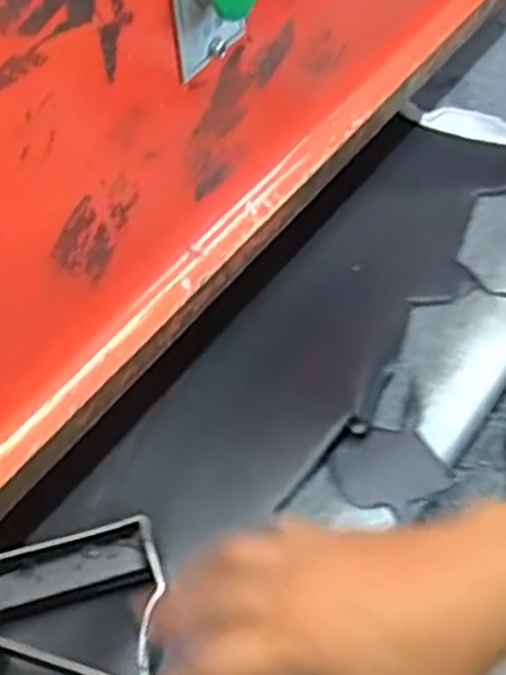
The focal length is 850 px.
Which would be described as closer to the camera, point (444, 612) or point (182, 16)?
point (444, 612)

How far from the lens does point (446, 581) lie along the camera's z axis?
0.351 m

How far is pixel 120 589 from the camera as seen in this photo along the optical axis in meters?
0.476

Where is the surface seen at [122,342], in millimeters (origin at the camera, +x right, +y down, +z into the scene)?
(-80, 2, 510)

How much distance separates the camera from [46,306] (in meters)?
0.460

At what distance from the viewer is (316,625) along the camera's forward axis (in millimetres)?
353

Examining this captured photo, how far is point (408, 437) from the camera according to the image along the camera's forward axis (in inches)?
21.48

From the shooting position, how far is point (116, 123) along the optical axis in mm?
442

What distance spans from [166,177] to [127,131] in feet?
0.179

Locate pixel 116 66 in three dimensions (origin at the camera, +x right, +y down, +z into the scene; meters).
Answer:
(-0.070, -0.140, 0.421)

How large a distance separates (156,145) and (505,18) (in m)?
0.532

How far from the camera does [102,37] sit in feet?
1.322

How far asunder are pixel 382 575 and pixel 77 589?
0.189 m

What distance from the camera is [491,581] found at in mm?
350

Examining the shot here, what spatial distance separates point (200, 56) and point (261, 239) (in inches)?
5.83

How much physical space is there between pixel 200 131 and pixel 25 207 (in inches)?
5.48

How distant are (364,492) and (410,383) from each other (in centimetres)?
8.6

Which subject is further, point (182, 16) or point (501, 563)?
point (182, 16)

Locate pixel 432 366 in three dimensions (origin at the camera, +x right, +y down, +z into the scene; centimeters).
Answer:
(11.3, 1.6, 58.1)

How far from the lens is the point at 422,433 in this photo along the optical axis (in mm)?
547
